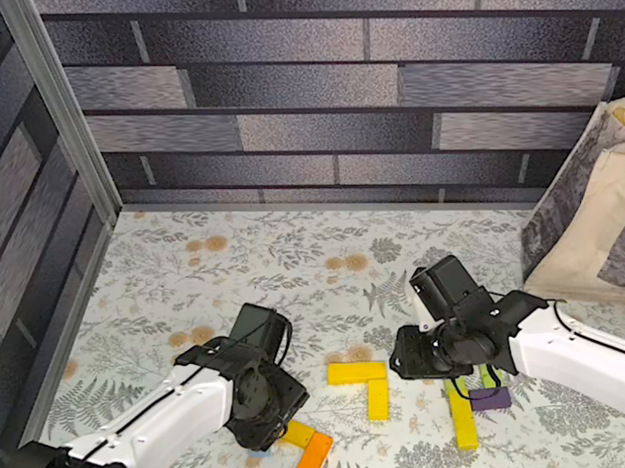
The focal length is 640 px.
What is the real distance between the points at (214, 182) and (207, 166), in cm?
3.9
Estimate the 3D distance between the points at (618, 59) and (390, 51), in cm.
37.1
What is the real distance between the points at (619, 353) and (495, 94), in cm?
64.3
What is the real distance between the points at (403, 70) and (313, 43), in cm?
15.2
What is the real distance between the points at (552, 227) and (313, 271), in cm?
42.6
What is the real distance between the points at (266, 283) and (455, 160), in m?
0.417
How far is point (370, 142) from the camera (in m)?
1.167
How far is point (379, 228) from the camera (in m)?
1.209
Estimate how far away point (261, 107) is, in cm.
110.2
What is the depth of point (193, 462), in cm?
91.7
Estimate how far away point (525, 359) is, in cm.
63.7
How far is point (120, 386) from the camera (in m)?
0.993
